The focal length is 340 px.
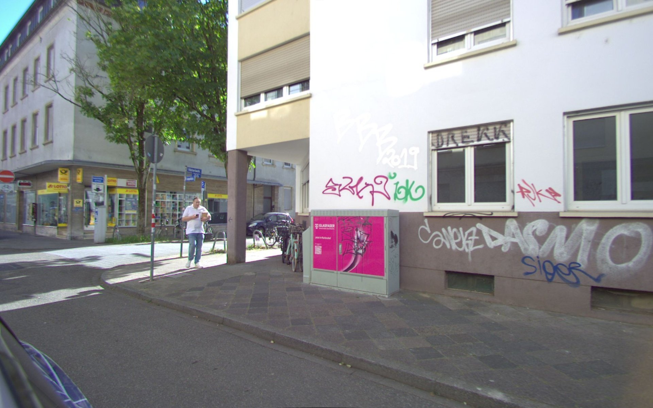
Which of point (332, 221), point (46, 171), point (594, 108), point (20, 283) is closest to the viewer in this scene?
point (594, 108)

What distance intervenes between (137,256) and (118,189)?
27.3 feet

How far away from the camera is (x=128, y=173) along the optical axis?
1868 centimetres

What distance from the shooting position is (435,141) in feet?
20.0

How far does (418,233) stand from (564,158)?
8.02ft

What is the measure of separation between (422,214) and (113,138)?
1484 centimetres

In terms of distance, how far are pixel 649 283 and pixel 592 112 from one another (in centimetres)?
233

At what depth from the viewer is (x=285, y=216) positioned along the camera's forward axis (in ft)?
77.9

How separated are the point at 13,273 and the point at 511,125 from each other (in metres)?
11.2

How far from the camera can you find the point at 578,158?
16.3 ft

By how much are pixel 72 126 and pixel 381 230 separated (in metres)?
17.7

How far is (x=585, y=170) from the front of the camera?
4.91m

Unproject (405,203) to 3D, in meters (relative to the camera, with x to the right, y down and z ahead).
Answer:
(1.57, 0.01, 6.30)

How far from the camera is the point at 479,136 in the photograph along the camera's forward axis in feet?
18.6

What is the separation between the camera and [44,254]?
1262 cm

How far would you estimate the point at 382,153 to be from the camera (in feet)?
21.7

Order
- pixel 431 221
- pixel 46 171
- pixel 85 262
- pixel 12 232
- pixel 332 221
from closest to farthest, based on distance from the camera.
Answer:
pixel 431 221 < pixel 332 221 < pixel 85 262 < pixel 46 171 < pixel 12 232

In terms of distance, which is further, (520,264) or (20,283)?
(20,283)

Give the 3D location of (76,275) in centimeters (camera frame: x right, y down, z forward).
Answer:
(-600, 174, 831)

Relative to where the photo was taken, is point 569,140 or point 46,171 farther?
point 46,171

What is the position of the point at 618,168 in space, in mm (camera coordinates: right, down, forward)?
(4068, -457, 4647)

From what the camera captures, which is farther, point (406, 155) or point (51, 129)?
point (51, 129)

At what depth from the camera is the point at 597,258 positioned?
4.63m
